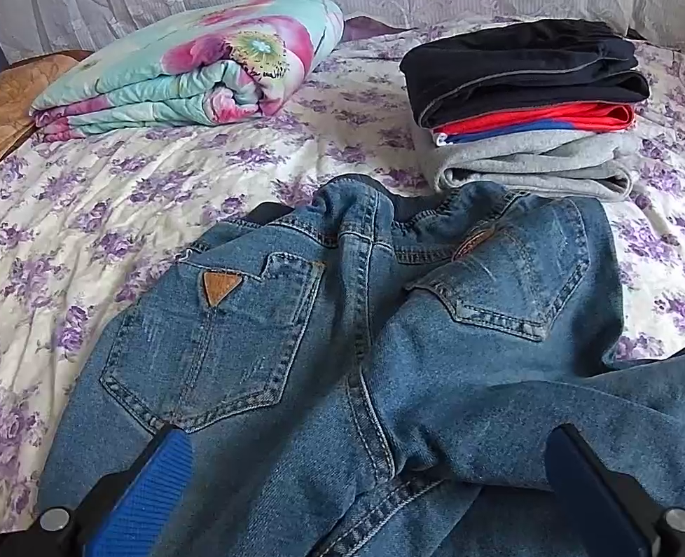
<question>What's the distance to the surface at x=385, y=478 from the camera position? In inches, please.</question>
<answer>6.0in</answer>
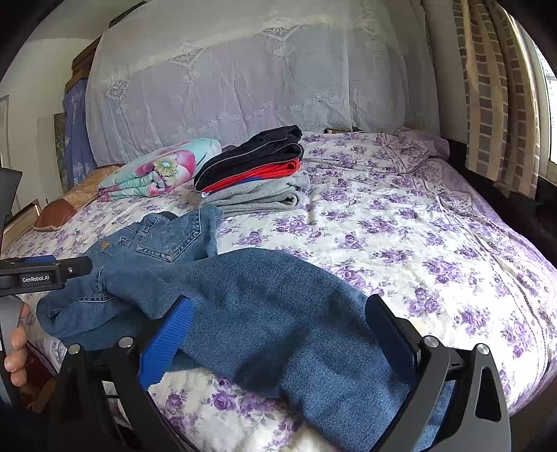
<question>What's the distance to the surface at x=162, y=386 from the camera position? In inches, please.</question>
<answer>5.6in</answer>
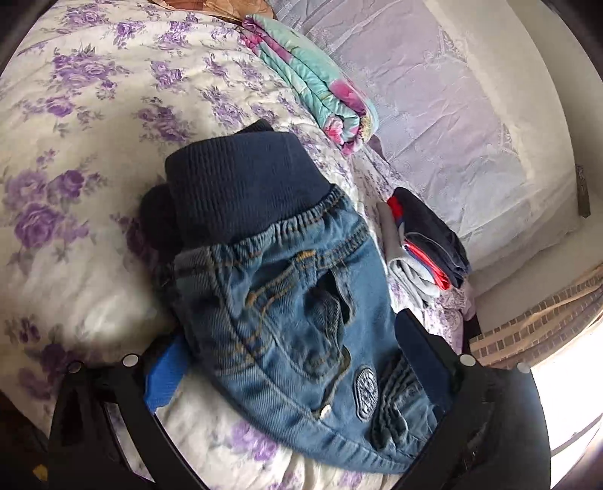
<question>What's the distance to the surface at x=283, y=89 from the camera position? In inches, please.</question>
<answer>14.5in</answer>
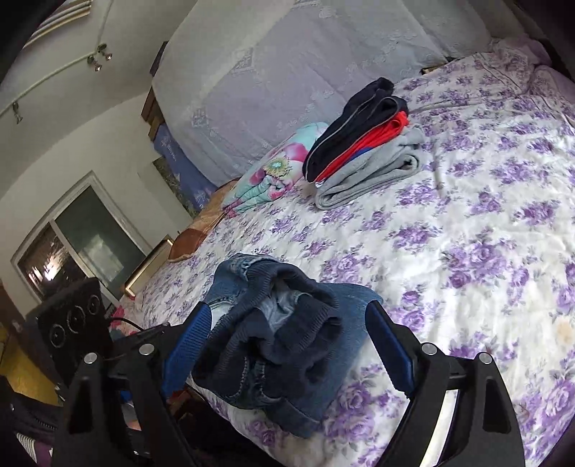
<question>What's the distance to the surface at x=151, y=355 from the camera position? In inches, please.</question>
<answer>2.5in</answer>
